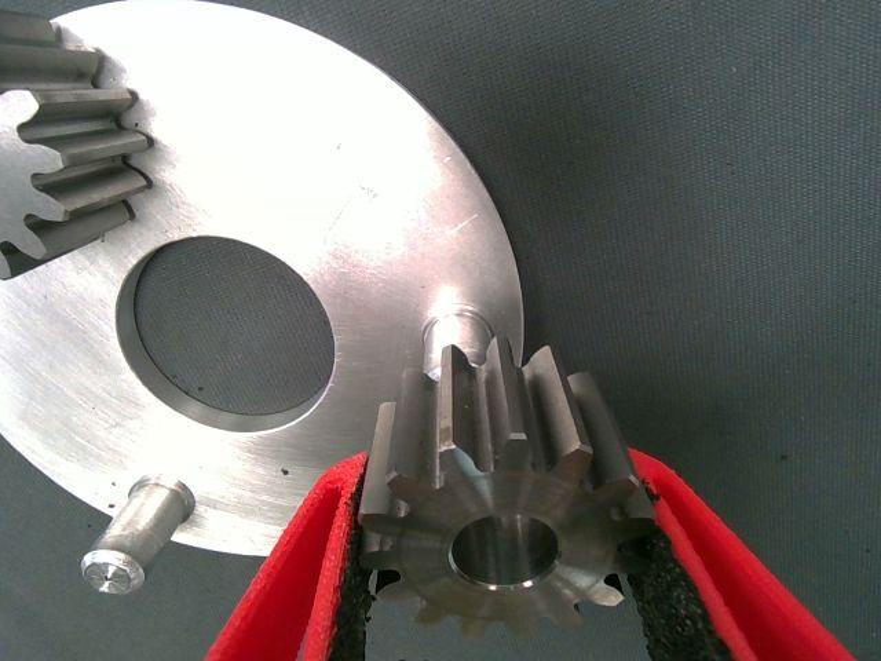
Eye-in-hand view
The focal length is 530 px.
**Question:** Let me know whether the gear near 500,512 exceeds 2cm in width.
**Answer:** yes

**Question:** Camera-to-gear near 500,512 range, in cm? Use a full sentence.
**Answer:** The gear near 500,512 is at a depth of 7.3cm.

